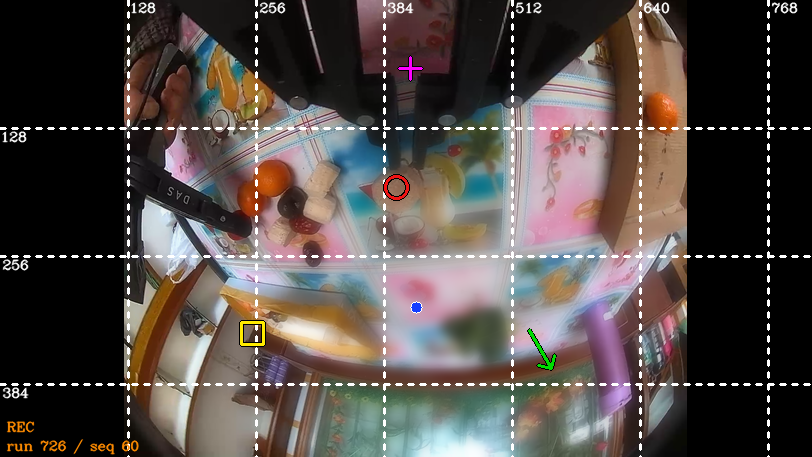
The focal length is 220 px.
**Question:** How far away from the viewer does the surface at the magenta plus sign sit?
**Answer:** 4.2 inches

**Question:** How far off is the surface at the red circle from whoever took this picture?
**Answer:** 5.4 inches

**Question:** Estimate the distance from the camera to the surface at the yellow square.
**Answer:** 45.0 inches

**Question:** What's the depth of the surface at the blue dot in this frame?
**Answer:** 10.5 inches

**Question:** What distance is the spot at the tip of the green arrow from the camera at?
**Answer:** 28.8 inches

